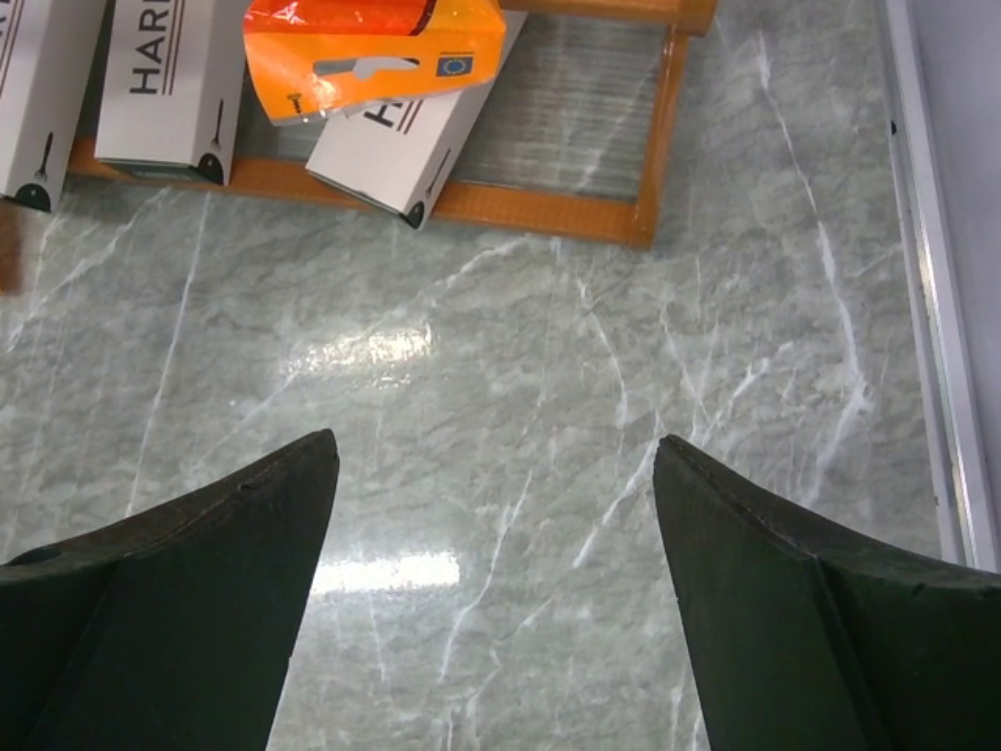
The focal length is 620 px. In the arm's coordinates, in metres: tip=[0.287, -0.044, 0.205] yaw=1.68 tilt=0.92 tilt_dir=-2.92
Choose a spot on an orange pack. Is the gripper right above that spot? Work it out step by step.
Orange pack: at (321, 55)
Spot straight below the gripper: (560, 417)
Gap right in the image ~ -0.049 m
Gap up in the image ~ 0.106 m
Image right, in the arm's axes = (cos(yaw), sin(yaw)) = (cos(1.68), sin(1.68)) = (-0.109, 0.994)
Image up, in the arm's axes = (-sin(yaw), cos(yaw)) = (-0.994, -0.109)
Move = gap right * image right + gap up * image up = -0.049 * (-0.109, 0.994) + 0.106 * (-0.994, -0.109) = (-0.100, -0.060) m
New position = tip + move = (0.287, -0.044) + (-0.100, -0.060) = (0.187, -0.104) m
Length of the move = sqrt((-0.100)**2 + (-0.060)**2) = 0.117 m
Lined up (within 0.02 m)? 0.117 >= 0.02, so no
